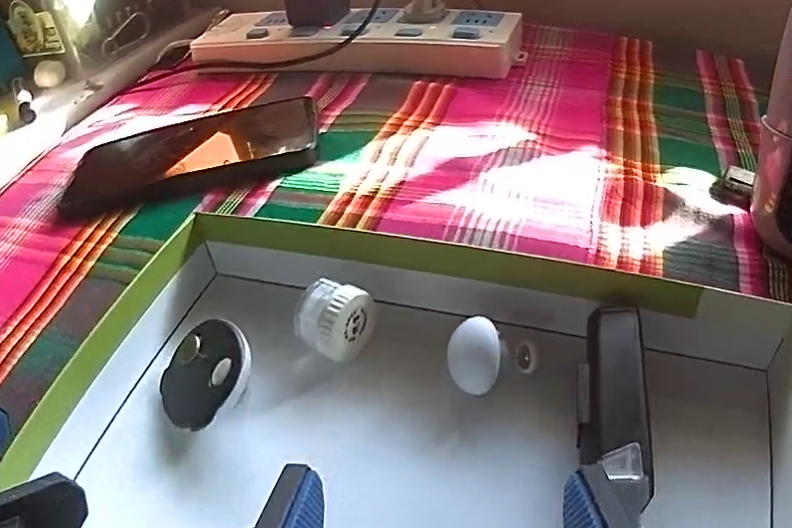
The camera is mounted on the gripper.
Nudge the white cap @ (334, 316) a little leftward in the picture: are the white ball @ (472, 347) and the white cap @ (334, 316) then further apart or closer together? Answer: Further apart
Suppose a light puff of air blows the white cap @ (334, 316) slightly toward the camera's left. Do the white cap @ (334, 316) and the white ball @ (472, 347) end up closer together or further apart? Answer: Further apart
